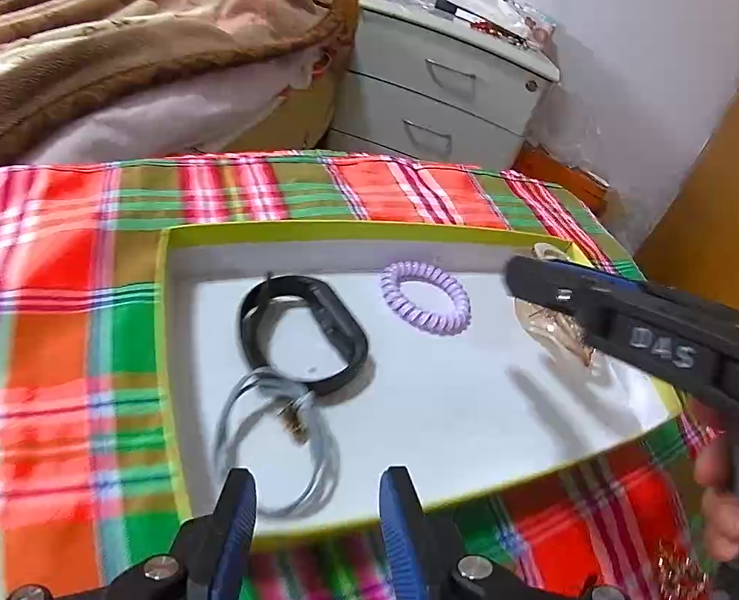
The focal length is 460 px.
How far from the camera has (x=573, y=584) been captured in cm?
16.7

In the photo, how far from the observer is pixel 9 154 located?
304 mm

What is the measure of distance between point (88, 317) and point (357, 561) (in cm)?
16.6

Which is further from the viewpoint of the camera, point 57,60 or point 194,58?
point 194,58

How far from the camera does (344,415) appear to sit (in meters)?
0.195

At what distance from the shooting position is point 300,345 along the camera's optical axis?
0.216 meters

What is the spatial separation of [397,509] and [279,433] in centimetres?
9.6

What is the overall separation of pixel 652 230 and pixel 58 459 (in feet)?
5.312

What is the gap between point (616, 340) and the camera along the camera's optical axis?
0.397ft

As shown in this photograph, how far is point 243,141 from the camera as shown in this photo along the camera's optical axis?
0.642 metres

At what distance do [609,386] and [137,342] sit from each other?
28.2 cm

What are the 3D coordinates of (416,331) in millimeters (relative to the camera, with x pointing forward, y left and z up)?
(244, -25, -17)

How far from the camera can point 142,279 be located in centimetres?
21.6

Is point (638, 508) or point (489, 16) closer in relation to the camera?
point (638, 508)

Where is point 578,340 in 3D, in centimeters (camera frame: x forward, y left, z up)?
(25.1, -12.5, -2.1)

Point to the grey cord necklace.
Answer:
[277,440]

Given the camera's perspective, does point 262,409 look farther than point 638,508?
No

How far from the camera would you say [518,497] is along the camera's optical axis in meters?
0.193
